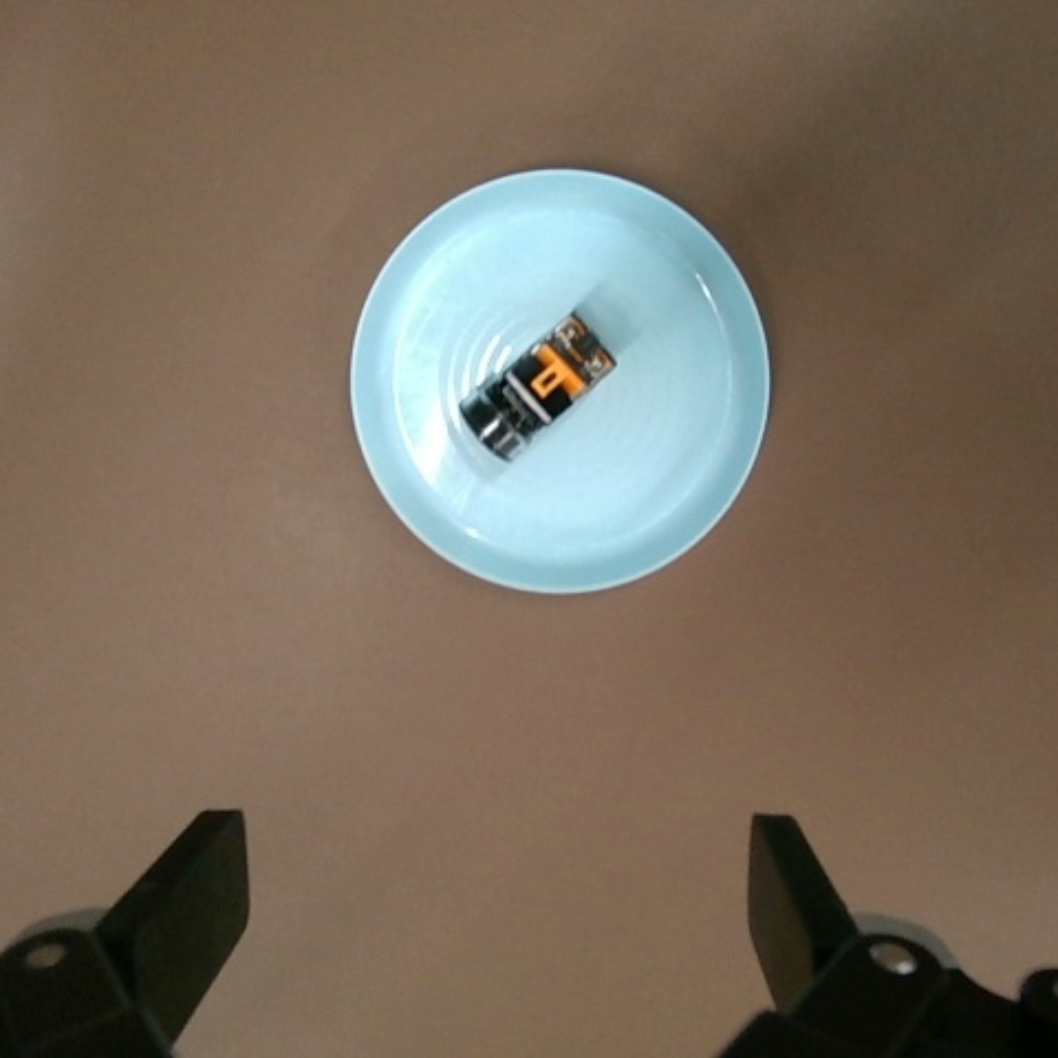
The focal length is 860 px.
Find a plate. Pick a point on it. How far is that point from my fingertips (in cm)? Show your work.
Where the fingertips would meet: pixel (499, 861), depth ≈ 16.4 cm
Plate: pixel (618, 486), depth ≈ 40.1 cm
Ahead = object depth - fingertip depth = 40.1 - 16.4 = 23.7 cm
Right of the fingertips ≈ 4.1 cm
Down from the fingertips ≈ -8.7 cm
Distance = sqrt(ahead^2 + right^2 + down^2) = sqrt(23.7^2 + 4.1^2 + (-8.7)^2) = 25.6 cm
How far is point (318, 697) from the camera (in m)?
0.44
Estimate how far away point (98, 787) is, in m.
0.46
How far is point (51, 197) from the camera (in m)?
0.38
